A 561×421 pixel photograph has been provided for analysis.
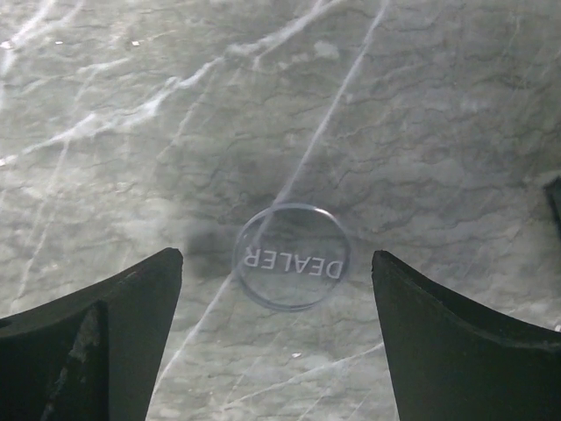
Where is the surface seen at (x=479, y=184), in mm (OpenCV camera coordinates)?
(82, -11, 154)

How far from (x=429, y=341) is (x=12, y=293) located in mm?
170

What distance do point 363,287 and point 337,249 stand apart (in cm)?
2.4

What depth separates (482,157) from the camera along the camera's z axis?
5.89 inches

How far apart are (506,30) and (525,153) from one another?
48 mm

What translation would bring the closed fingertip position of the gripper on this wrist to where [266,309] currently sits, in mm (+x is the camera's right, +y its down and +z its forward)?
(-4, 27, 24)

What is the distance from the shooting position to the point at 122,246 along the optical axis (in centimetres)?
15.9

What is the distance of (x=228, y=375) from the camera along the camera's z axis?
7.39 inches

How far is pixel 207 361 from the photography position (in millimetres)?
184

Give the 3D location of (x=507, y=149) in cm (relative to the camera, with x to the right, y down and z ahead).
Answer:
(9.0, -2.4, 14.9)

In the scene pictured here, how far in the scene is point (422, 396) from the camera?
0.297ft

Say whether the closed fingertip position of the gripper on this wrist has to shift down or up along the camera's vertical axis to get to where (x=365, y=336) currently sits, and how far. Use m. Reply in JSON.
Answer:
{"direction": "down", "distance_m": 0.042}

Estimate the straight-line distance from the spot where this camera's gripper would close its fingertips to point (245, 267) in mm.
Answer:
21

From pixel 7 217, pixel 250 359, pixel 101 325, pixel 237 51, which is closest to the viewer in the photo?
pixel 101 325

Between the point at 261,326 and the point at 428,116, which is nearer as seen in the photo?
the point at 428,116

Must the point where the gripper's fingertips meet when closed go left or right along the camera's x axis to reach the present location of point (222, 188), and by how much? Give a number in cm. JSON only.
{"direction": "left", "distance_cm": 2.1}

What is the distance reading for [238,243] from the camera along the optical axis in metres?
0.160

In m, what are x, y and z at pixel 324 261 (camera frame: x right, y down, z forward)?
(0.019, 0.022, 0.165)

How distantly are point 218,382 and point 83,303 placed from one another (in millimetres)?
119

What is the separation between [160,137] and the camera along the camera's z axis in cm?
14.3

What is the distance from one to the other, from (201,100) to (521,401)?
0.125 metres

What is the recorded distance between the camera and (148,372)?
0.118 metres

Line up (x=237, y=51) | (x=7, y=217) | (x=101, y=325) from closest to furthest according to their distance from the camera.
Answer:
(x=101, y=325)
(x=237, y=51)
(x=7, y=217)

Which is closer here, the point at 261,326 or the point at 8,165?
the point at 8,165

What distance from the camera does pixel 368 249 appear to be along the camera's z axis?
0.537 feet

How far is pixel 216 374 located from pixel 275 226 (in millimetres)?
85
